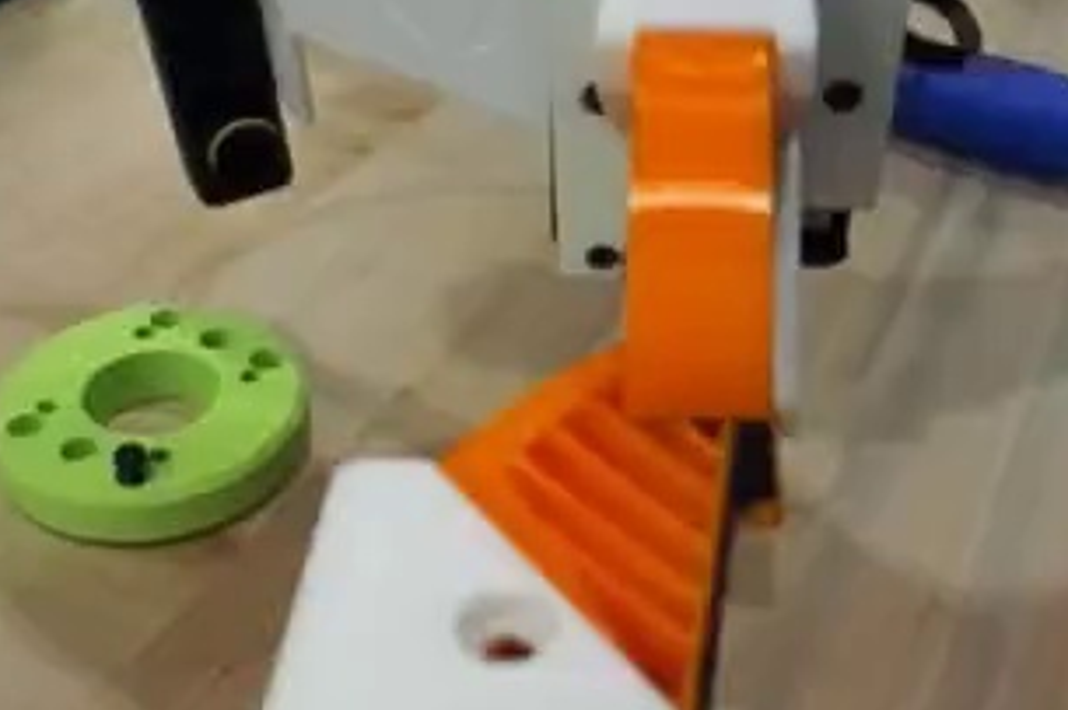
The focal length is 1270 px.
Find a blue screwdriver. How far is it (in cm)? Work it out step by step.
Position in the image: (999, 113)
Edge pixels: (1019, 178), (1045, 72)
Span in pixels = √((1045 − 1019)² + (178 − 72)²) = 109 px
Real span ≈ 4.7 cm
Distance from the camera = focal length × real span ÷ span in pixels = 1270 × 4.7 ÷ 109 = 54.8 cm
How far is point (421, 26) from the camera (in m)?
0.279
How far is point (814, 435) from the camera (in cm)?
42.8
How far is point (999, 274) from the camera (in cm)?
51.7
